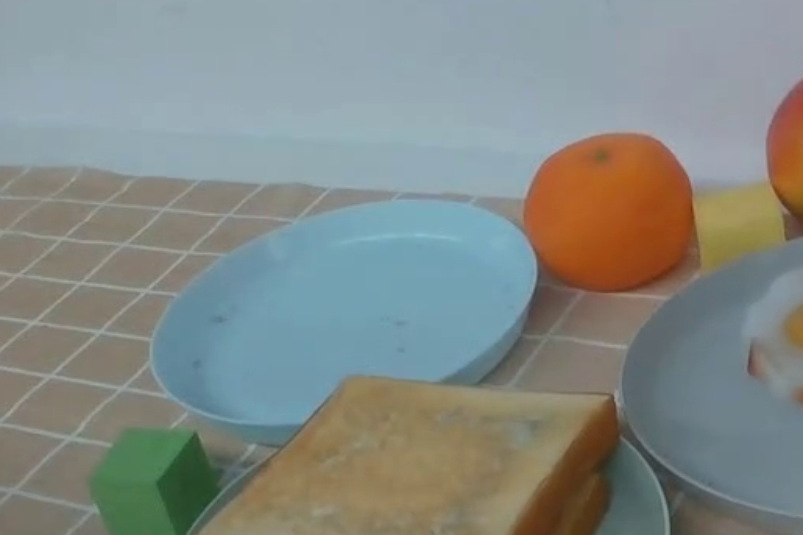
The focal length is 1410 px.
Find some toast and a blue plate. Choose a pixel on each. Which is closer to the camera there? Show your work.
Toast: pixel (398, 512), depth ≈ 48.1 cm
Blue plate: pixel (384, 290), depth ≈ 69.6 cm
Comparison: 48.1 < 69.6
Answer: toast
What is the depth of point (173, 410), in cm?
65.9
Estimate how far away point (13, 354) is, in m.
0.74
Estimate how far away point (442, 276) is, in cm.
69.0
